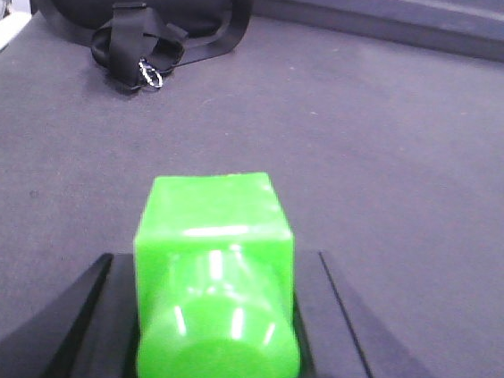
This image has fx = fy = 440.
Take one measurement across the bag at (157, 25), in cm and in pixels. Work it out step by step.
Physical size: about 27.4 cm
Opposite edges: (53, 25), (247, 25)
Size in pixels = 247 - 53 = 194 px
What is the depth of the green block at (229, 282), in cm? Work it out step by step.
Physical size: about 3.0 cm
Opposite edges: (136, 284), (292, 281)
Size in pixels = sqrt((292 - 136)^2 + (284 - 281)^2) = 156 px
Distance from the camera = focal length * physical size / size in pixels = 440 * 3.0 / 156 = 8.5 cm
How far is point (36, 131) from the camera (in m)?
0.48
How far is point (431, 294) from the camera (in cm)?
39.8
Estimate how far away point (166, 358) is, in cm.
7.5
